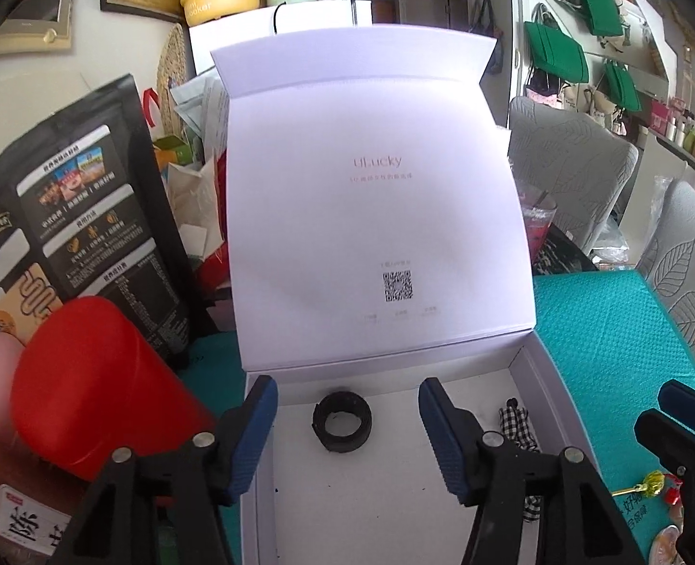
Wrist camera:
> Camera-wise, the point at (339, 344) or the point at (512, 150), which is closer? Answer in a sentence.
Checking the point at (339, 344) against the point at (512, 150), the one with less depth is the point at (339, 344).
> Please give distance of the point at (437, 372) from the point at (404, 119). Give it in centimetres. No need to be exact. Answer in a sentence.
The 3D distance between the point at (437, 372) and the point at (404, 119) comes to 20 cm.
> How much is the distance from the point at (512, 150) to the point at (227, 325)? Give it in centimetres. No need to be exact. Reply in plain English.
Straight-line distance, the point at (512, 150) to the point at (227, 325): 88 cm.
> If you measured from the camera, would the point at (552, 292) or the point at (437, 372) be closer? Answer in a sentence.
Between the point at (552, 292) and the point at (437, 372), the lens is nearest to the point at (437, 372).
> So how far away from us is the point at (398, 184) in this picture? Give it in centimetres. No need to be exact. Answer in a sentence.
The point at (398, 184) has a depth from the camera of 20 cm.
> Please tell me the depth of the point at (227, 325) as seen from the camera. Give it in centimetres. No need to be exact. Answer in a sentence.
In camera coordinates, the point at (227, 325) has a depth of 29 cm.
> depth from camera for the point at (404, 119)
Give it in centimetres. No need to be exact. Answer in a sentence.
In this image, the depth of the point at (404, 119) is roughly 20 cm.
